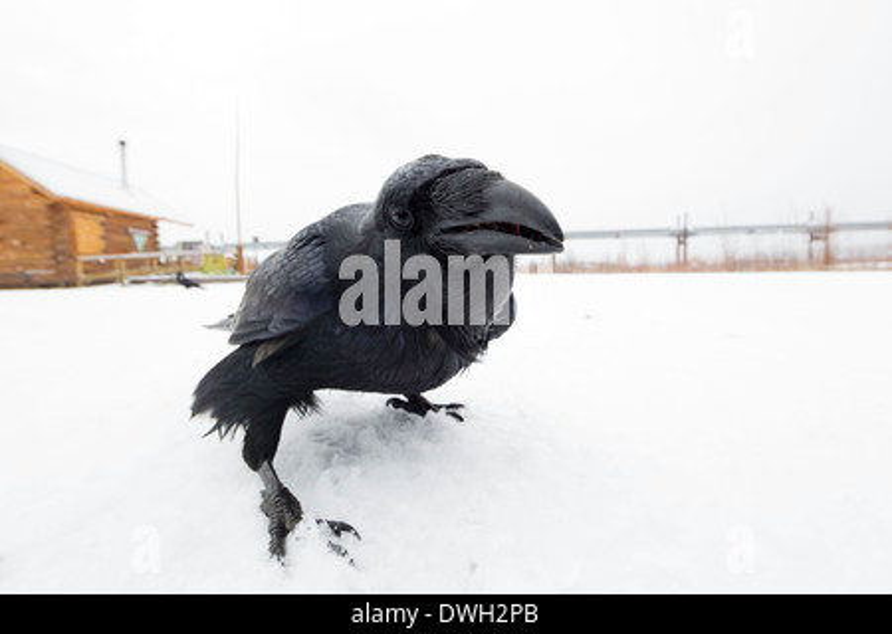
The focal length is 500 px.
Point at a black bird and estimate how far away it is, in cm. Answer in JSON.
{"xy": [363, 353], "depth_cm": 42.4}
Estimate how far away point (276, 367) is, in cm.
44.5
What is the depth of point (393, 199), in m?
0.412
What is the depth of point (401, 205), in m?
0.410
